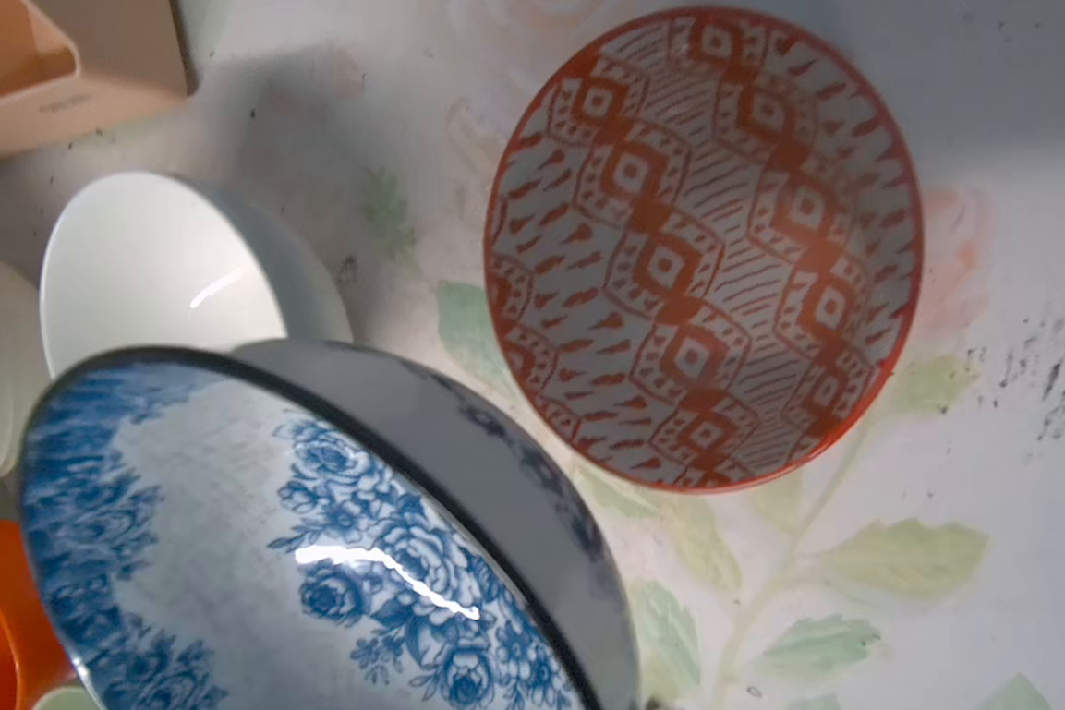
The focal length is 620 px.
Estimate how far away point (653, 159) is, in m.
0.190
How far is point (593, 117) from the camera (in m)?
0.172
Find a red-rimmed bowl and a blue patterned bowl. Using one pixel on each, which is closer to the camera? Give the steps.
Red-rimmed bowl: pixel (706, 234), depth ≈ 20.1 cm
Blue patterned bowl: pixel (336, 604), depth ≈ 14.5 cm
Depths: 14.5 < 20.1
Closer: blue patterned bowl
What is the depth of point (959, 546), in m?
0.215
